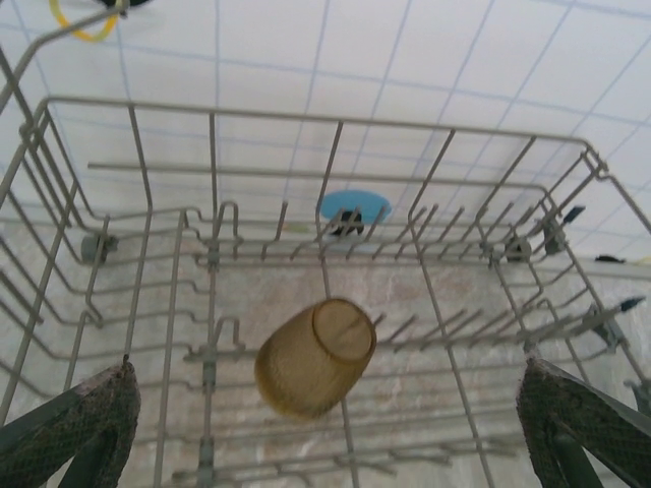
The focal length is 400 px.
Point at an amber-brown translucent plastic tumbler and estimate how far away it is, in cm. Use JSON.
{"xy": [315, 358], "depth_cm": 26.0}
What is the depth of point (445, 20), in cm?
31.0
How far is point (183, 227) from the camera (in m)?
0.404
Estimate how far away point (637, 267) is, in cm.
57.0
